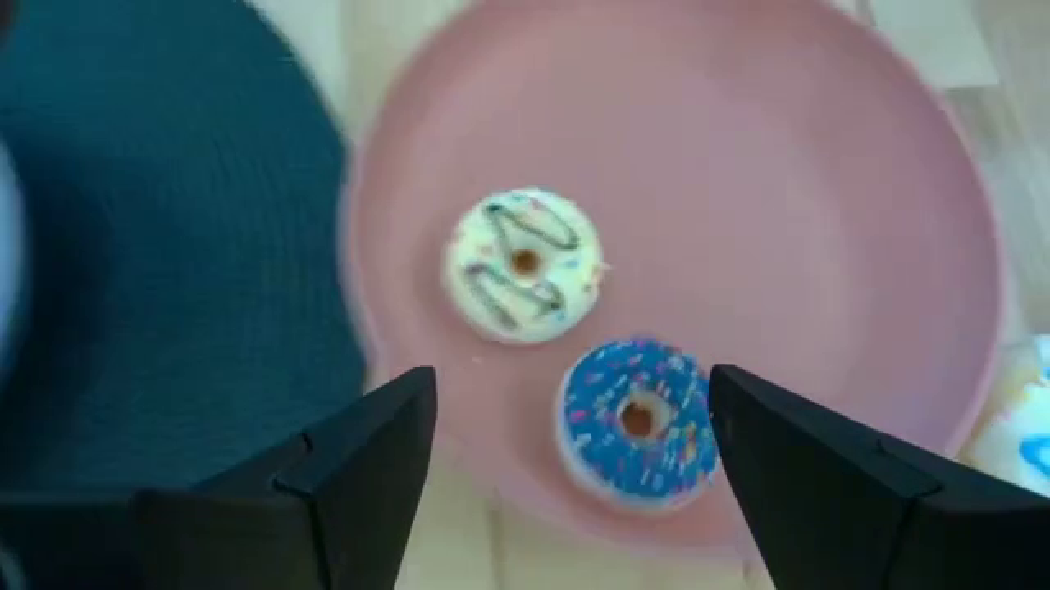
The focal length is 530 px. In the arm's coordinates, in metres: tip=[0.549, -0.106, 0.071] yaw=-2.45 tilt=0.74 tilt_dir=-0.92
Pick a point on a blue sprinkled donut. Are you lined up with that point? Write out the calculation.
Blue sprinkled donut: pixel (637, 417)
Going straight down, the gripper lands at: (562, 421)
Gap right in the image ≈ 0.020 m
Gap up in the image ≈ 0.002 m
Image right, in the arm's axes = (cos(yaw), sin(yaw)) = (cos(-2.45), sin(-2.45)) = (-0.770, -0.638)
Image up, in the arm's axes = (-sin(yaw), cos(yaw)) = (0.638, -0.770)
Move = gap right × image right + gap up × image up = 0.020 × (-0.770, -0.638) + 0.002 × (0.638, -0.770) = (-0.014, -0.014) m
New position = tip + move = (0.549, -0.106) + (-0.014, -0.014) = (0.535, -0.120) m
Distance to move = √((-0.014)² + (-0.014)²) = 0.01980 m
Lined up (within 0.02 m)? 0.01980 < 0.02, so yes
